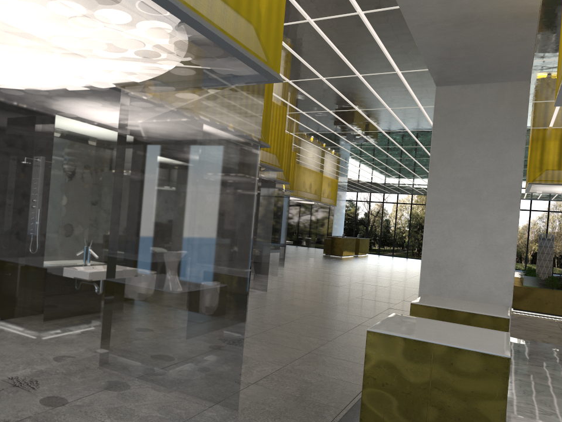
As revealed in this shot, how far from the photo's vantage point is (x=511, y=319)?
54.6 feet

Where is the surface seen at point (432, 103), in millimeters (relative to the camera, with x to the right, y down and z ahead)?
(4073, -2985, 15445)

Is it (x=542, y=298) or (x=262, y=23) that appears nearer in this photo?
(x=262, y=23)

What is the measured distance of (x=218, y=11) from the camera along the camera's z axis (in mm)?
4589

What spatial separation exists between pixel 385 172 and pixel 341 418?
28522 millimetres

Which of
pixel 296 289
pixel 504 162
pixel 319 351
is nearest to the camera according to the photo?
pixel 319 351

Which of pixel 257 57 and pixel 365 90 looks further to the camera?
pixel 365 90

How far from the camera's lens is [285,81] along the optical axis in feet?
44.4

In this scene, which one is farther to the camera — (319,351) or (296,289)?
(296,289)

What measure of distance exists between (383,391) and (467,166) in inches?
269

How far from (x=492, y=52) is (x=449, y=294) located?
476cm

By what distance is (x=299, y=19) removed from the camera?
30.8 ft

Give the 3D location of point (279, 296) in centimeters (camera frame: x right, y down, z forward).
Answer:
(-8, 259, 1555)

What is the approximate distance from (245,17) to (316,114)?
12.4 m

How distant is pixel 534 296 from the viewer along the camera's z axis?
18.4 meters

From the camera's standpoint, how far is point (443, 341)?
5.66 metres

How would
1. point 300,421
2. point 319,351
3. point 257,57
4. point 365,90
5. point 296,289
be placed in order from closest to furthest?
point 257,57 → point 300,421 → point 319,351 → point 365,90 → point 296,289

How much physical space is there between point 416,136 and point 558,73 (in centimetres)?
1322

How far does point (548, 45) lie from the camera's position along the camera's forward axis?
10.7 meters

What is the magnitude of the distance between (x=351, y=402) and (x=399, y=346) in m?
1.56

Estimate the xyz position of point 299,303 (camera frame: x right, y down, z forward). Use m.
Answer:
(0.47, 2.62, 14.64)

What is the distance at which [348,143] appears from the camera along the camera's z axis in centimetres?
2296

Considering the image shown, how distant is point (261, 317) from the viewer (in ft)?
38.9
